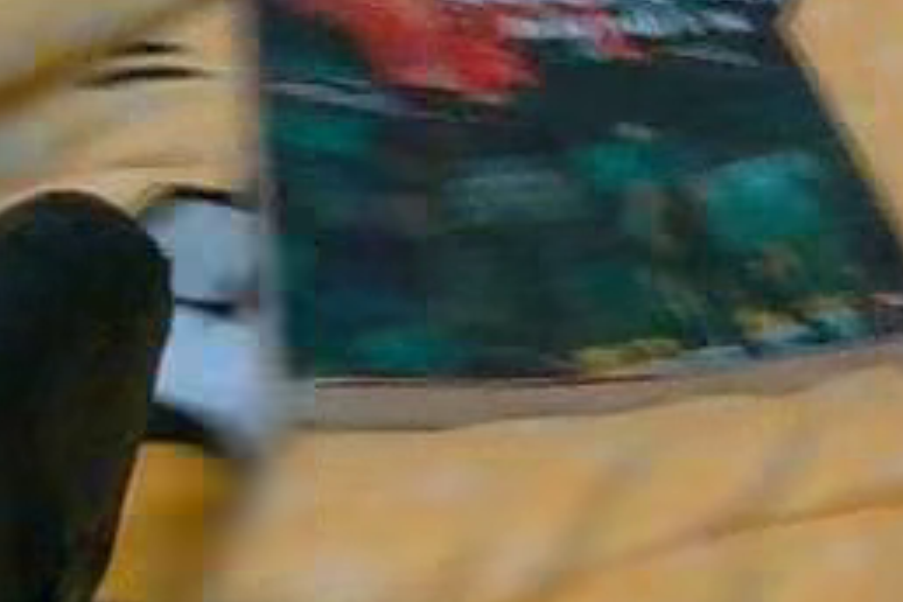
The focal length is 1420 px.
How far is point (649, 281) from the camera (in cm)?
27.6
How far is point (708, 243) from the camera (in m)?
0.286
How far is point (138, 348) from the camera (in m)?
0.098
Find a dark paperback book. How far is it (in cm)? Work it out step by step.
Location: (544, 113)
Edges: (256, 132), (825, 102)
Apparent size = √((825 - 256)² + (132 - 102)²) = 570 px
Physical size ≈ 13.0 cm
Depth = focal length · physical size / apparent size = 1420 · 13.0 / 570 = 32.4 cm
